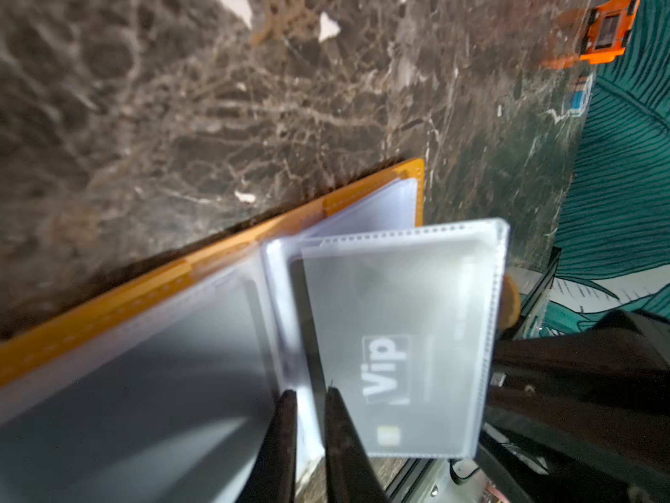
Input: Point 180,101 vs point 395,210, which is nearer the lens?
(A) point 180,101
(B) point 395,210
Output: (A) point 180,101
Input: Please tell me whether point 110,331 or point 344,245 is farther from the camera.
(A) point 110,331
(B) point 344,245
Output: (B) point 344,245
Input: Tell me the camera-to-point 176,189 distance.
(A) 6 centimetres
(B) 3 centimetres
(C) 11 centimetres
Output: (A) 6 centimetres
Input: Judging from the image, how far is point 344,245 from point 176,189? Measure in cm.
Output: 4 centimetres
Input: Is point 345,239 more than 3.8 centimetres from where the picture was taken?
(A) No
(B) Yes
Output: (B) Yes
